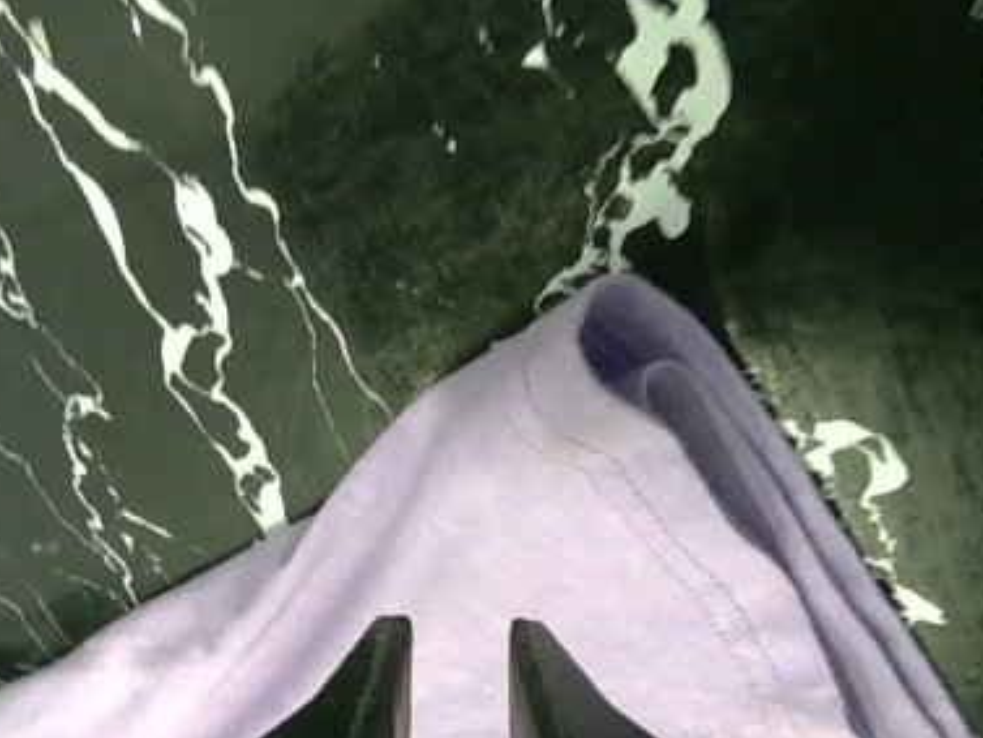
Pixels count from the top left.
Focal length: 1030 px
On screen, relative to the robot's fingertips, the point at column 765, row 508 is higher.
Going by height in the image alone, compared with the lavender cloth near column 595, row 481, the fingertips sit lower.
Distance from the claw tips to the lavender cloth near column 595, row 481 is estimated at 5.2 cm.
